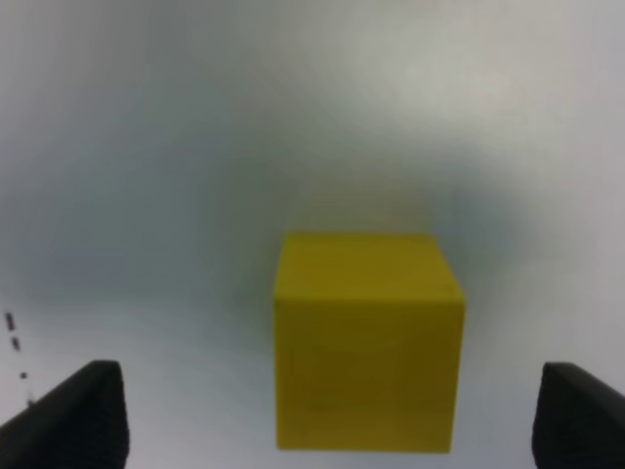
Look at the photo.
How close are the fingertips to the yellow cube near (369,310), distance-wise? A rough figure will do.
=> 2 cm
